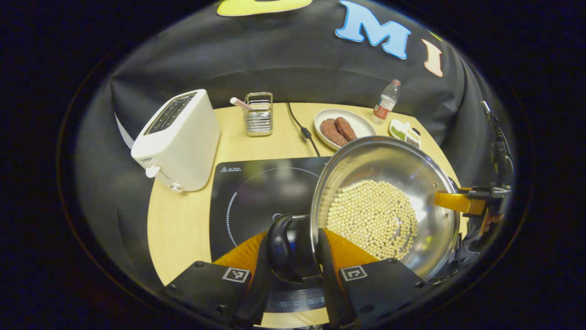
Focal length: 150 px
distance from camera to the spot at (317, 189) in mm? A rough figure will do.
around 144 mm
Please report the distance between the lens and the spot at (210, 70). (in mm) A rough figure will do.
around 316 mm
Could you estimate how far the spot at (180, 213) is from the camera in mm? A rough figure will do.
around 259 mm
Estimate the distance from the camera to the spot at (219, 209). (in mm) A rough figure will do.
around 236 mm
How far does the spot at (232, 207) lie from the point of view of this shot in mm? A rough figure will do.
around 240 mm
